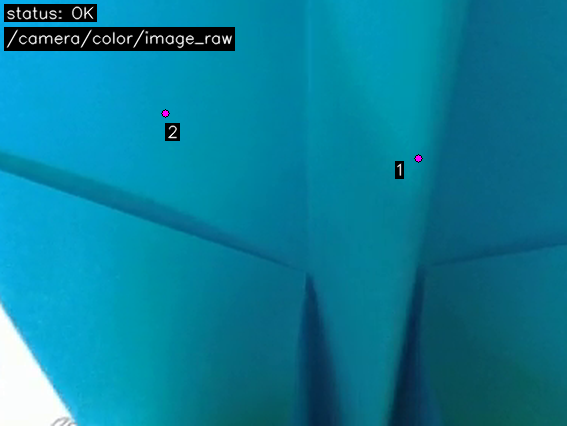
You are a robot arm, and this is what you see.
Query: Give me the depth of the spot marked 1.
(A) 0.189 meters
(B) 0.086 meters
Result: (B) 0.086 meters
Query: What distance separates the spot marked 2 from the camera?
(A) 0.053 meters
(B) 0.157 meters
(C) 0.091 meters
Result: (C) 0.091 meters
